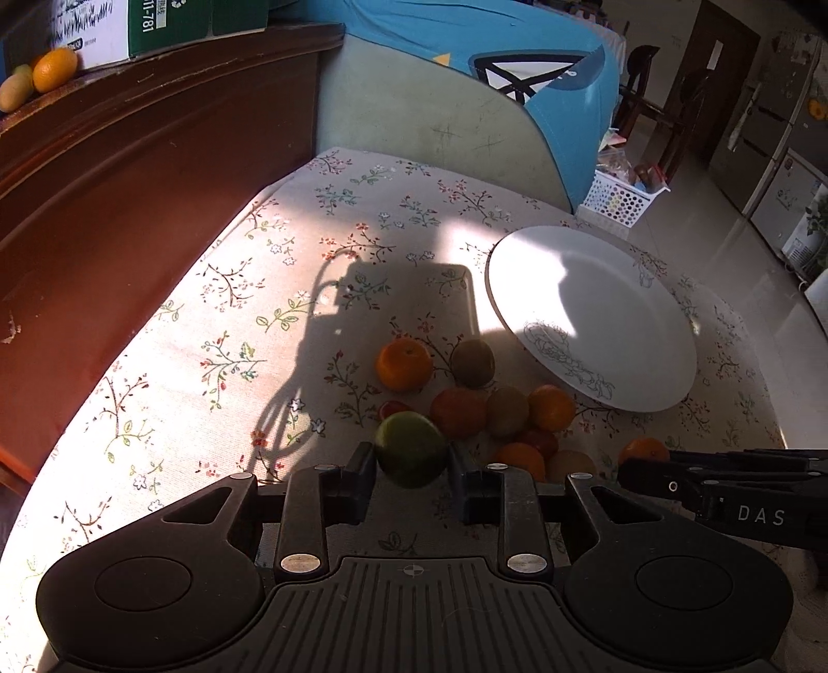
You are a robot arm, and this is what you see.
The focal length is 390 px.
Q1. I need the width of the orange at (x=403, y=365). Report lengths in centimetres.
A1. 3.0

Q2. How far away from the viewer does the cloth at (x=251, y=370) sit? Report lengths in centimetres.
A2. 21.2

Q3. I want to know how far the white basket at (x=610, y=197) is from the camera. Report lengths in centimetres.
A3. 107.2

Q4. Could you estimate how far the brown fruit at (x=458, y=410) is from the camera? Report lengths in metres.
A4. 0.196

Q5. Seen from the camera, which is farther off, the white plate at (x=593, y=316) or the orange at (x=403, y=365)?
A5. white plate

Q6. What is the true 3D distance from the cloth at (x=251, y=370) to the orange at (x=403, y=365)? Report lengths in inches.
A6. 3.5

